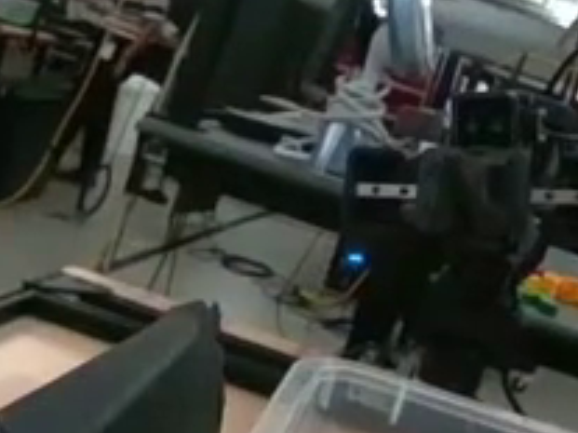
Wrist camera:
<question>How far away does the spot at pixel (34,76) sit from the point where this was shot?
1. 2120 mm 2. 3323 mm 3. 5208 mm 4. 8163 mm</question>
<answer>3. 5208 mm</answer>
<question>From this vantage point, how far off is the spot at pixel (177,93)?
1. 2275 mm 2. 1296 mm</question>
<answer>2. 1296 mm</answer>
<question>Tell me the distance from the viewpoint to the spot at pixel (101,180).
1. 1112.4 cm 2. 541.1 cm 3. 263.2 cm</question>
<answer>2. 541.1 cm</answer>
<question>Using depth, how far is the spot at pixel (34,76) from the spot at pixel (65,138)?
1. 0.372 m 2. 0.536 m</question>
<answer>1. 0.372 m</answer>
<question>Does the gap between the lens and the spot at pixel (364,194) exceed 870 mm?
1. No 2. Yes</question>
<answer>1. No</answer>
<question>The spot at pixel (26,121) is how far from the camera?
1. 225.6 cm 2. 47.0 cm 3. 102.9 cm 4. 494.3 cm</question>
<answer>4. 494.3 cm</answer>
